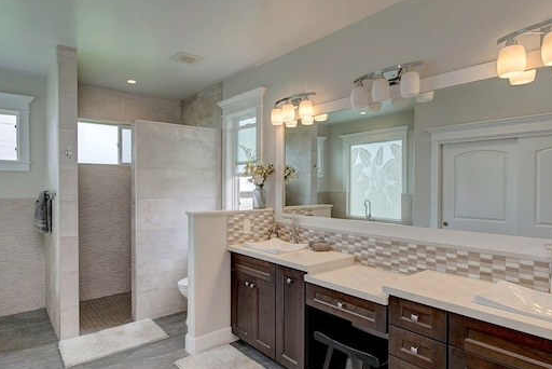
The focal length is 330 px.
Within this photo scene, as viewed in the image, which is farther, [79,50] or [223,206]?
[223,206]

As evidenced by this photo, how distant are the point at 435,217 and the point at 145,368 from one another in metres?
2.42

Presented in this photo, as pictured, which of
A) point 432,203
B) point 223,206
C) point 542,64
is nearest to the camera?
point 542,64

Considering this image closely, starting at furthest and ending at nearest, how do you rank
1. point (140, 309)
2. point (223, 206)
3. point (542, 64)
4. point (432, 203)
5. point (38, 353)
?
1. point (223, 206)
2. point (140, 309)
3. point (38, 353)
4. point (432, 203)
5. point (542, 64)

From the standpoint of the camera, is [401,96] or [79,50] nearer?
[401,96]

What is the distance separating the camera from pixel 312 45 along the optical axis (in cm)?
297

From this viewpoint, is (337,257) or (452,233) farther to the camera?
(337,257)

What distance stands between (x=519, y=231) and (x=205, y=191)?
9.91ft

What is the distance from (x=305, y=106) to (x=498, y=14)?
4.60ft

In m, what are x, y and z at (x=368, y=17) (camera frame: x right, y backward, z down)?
(0.68, -2.56, -1.25)

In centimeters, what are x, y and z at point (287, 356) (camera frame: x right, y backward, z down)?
(8, -243, 127)

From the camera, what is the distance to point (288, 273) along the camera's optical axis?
242 centimetres

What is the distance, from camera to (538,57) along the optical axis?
1.81m

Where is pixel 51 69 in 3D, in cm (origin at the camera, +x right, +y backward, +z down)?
(-233, -331, -119)

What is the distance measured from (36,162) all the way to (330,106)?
132 inches

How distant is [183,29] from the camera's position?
2.67m

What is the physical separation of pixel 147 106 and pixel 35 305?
2.84m

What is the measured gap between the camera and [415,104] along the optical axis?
2293 millimetres

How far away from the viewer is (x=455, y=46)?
83.5 inches

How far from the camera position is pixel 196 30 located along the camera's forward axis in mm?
2692

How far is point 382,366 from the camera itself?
2.04m

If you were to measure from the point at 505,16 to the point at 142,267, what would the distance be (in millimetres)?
3582

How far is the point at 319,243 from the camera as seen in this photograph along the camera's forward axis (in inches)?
111
